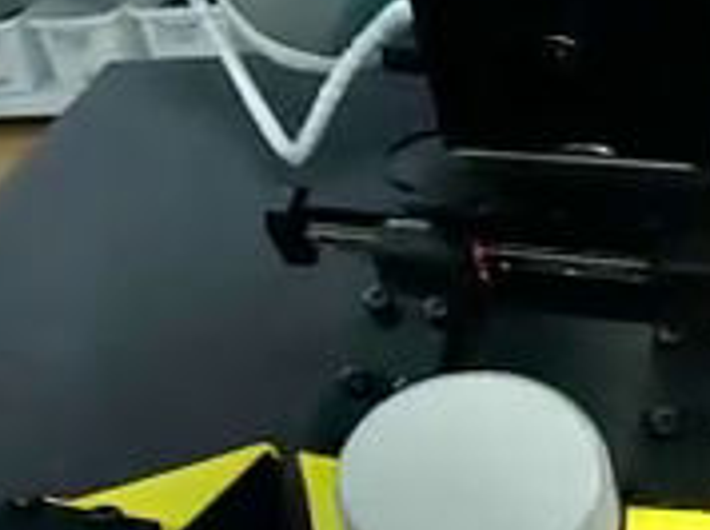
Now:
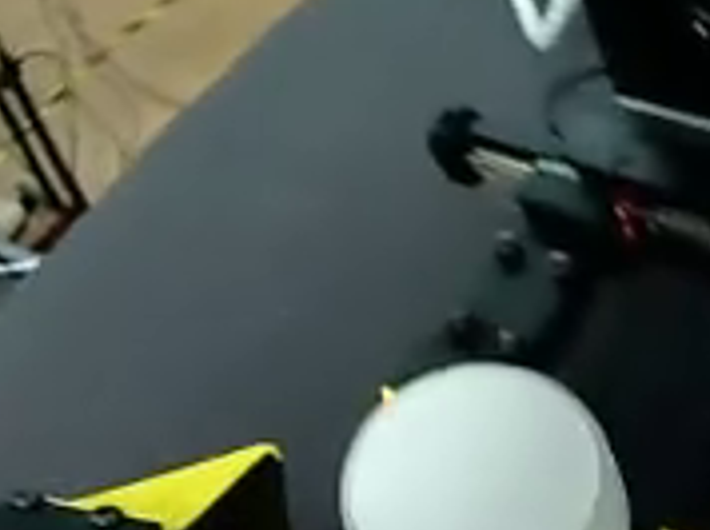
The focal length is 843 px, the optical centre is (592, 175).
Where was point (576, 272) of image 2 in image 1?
[451, 314]
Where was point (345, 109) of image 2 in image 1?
[88, 257]
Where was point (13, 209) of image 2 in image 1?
out of view
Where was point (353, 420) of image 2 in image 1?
out of view
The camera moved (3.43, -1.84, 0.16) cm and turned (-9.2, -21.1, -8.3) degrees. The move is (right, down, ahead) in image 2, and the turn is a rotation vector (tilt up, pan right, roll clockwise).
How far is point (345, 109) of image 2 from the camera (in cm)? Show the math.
Match in image 1: (88, 257)
Lens distortion: too large to triangulate
Depth by eye ≈ 52.1 cm
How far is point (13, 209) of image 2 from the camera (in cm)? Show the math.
Match in image 1: out of view, so can't triangulate
Depth by eye ≈ 157.6 cm
